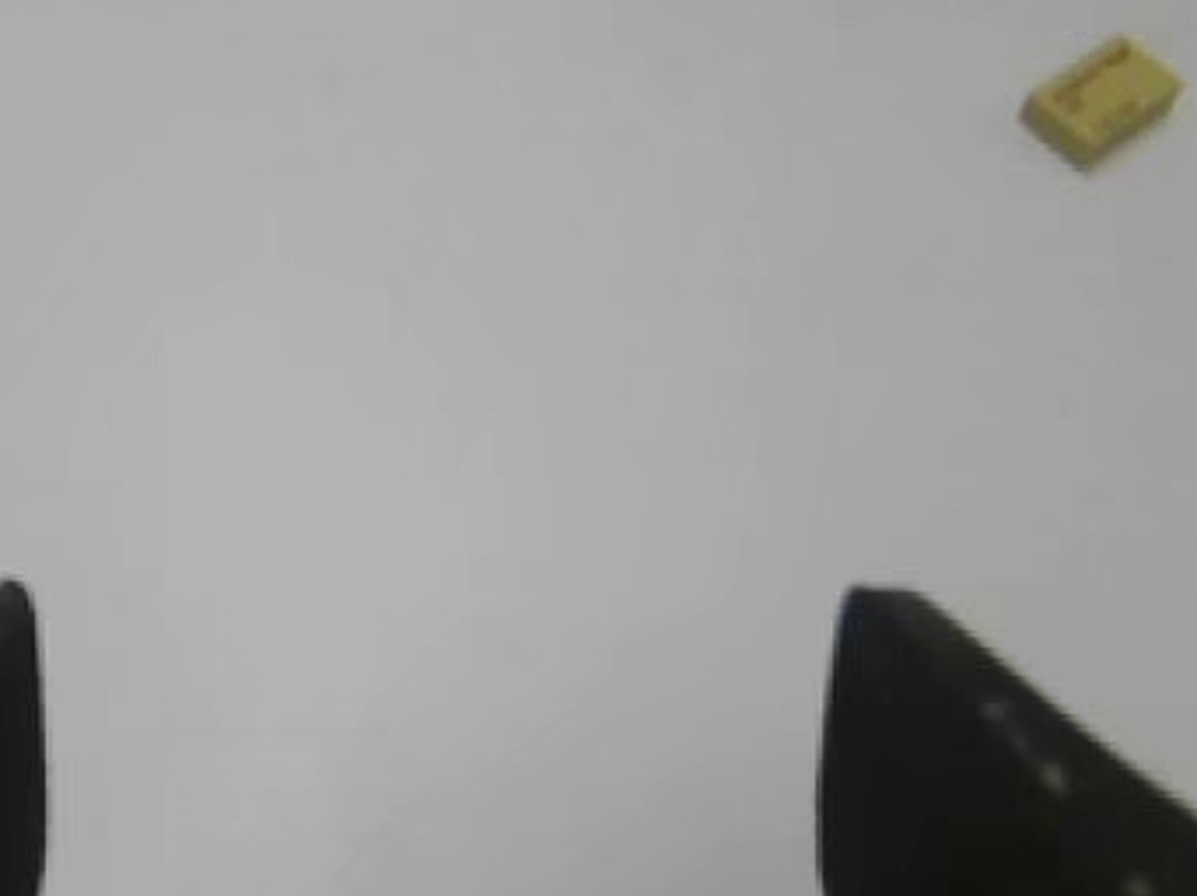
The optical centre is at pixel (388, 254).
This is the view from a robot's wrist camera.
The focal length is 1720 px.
Find the yellow eraser in the camera frame (x right, y forward, z up) and report its coordinates in m.
(0.174, 0.416, 0.038)

